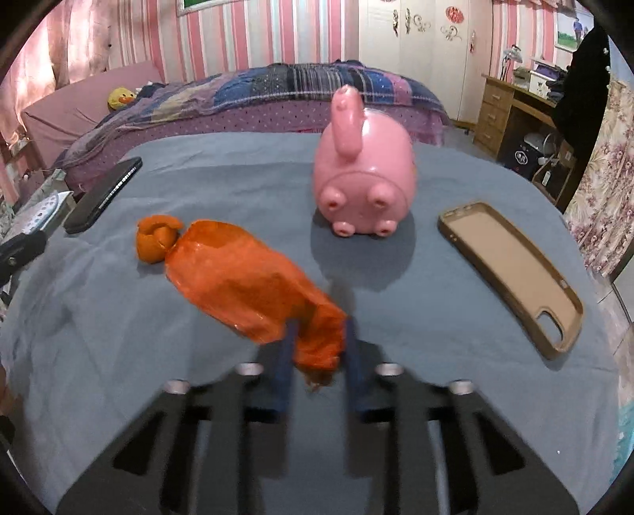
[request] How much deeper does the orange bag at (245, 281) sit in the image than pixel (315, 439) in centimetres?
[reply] 4.3 cm
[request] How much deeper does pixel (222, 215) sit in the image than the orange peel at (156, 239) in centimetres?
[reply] 3.7 cm
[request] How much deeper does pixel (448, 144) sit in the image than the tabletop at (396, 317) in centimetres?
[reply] 157.3 cm
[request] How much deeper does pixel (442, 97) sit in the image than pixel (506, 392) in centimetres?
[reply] 182.1 cm
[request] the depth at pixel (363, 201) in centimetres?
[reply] 14.3 cm
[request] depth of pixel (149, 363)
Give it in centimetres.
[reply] 10.9 cm
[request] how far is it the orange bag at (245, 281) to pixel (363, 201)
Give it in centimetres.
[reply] 8.3 cm
